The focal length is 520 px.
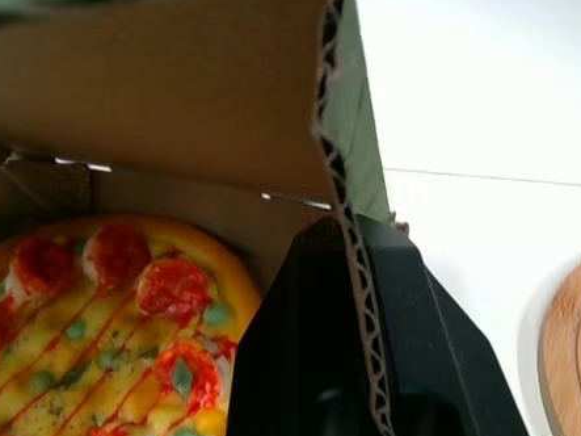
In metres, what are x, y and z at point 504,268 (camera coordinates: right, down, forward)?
(0.112, 0.026, 0.268)

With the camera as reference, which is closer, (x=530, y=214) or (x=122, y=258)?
(x=122, y=258)

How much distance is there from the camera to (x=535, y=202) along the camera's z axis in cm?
30.0

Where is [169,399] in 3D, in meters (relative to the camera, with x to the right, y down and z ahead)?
(-0.046, 0.069, 0.202)

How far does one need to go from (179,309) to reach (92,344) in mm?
38

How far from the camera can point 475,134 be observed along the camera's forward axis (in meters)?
0.351

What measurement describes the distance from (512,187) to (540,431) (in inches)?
5.85

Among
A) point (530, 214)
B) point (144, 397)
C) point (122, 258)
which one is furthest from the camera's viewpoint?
point (530, 214)

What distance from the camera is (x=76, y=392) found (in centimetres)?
20.8

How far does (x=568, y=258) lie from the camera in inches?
10.65

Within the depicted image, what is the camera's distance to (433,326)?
66 mm

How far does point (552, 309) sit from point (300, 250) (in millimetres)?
205

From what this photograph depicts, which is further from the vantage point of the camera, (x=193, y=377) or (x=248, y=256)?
(x=248, y=256)

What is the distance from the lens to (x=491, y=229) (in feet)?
0.944

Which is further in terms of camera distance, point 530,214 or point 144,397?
point 530,214

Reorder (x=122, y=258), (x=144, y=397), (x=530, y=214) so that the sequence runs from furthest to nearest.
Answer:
(x=530, y=214) → (x=122, y=258) → (x=144, y=397)

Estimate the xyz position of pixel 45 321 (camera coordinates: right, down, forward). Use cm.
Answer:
(-10.8, 4.5, 23.1)

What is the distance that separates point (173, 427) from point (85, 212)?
0.415ft

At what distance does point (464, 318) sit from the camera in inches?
2.69

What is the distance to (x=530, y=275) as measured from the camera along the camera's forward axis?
264 millimetres

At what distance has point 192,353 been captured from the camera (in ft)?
0.700

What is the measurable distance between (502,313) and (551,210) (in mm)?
84

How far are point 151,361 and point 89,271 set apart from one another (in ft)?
0.195
